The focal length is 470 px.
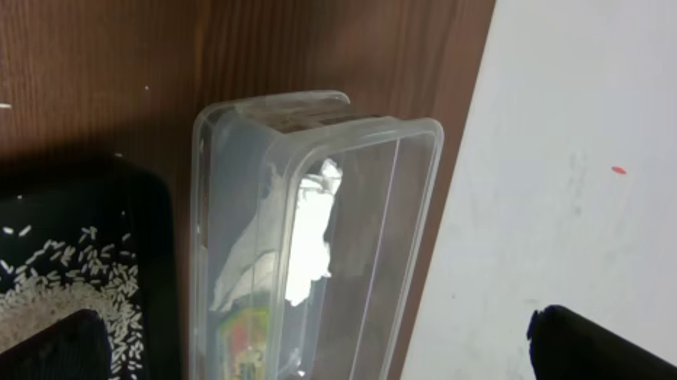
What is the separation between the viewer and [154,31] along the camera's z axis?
263mm

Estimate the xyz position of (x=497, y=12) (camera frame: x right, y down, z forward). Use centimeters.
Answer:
(17.0, -19.1, 50.4)

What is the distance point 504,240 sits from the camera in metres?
0.557

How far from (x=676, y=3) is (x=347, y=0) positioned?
0.921ft

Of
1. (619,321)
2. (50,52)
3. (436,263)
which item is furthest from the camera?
(436,263)

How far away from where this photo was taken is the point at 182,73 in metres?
0.286

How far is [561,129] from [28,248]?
0.470 metres

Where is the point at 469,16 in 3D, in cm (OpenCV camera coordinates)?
(13.3, -17.7, 47.6)

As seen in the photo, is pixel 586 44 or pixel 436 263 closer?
pixel 586 44

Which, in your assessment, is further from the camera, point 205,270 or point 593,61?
point 593,61

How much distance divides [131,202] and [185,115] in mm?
65

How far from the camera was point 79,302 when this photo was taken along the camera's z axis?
0.973 ft

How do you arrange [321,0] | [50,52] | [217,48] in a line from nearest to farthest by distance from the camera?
[50,52], [217,48], [321,0]

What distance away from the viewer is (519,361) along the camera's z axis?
1.897 feet

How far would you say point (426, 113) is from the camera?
1.609ft

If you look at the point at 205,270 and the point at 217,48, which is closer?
the point at 217,48

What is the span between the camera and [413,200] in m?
0.357

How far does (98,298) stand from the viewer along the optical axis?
304 mm

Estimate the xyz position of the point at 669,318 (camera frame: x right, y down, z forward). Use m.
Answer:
(0.308, 0.119, 0.458)

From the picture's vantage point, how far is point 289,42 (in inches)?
13.14

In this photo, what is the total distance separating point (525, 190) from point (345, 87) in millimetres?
255

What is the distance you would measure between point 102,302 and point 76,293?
2.1 cm

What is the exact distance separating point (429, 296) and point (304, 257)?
318 mm
